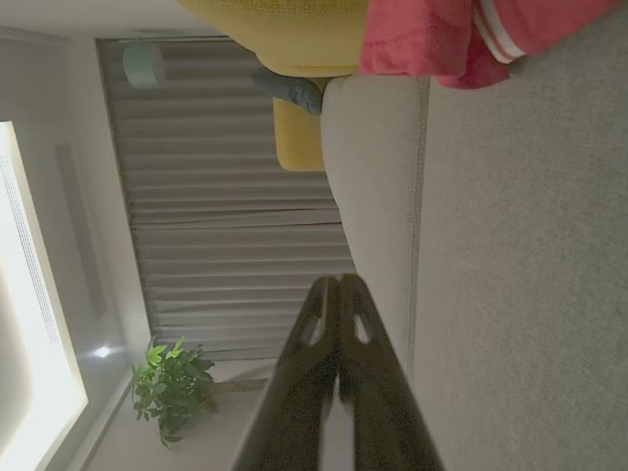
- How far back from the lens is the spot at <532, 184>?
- 0.20 m
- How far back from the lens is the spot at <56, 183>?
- 3.40 m
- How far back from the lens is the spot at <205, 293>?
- 4.24 m
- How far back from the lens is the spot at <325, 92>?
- 2.39 m
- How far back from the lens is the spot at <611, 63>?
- 0.15 m
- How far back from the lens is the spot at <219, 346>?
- 4.40 m
